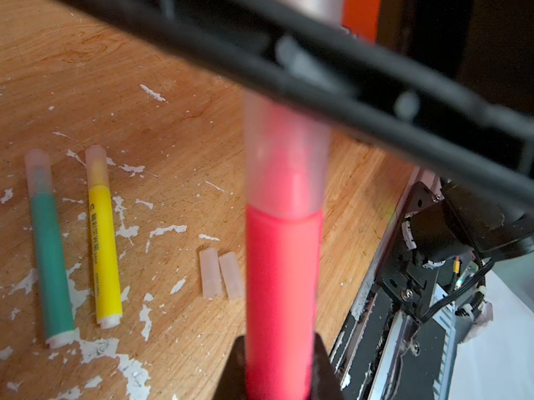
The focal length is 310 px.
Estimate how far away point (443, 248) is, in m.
0.36
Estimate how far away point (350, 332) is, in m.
0.30
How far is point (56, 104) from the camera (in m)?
0.27
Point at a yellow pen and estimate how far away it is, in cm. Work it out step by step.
Location: (107, 290)
Edges: (96, 145), (110, 327)
Size in pixels = √((110 − 96)² + (327 − 145)²) = 183 px
True size ≈ 13.4 cm
Distance from the camera = focal length × true size ÷ size in pixels = 310 × 13.4 ÷ 183 = 22.7 cm
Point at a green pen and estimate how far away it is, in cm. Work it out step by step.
Location: (44, 208)
Edges: (36, 149), (61, 346)
Size in pixels = √((61 − 36)² + (346 − 149)²) = 199 px
True size ≈ 13.4 cm
Distance from the camera = focal length × true size ÷ size in pixels = 310 × 13.4 ÷ 199 = 20.9 cm
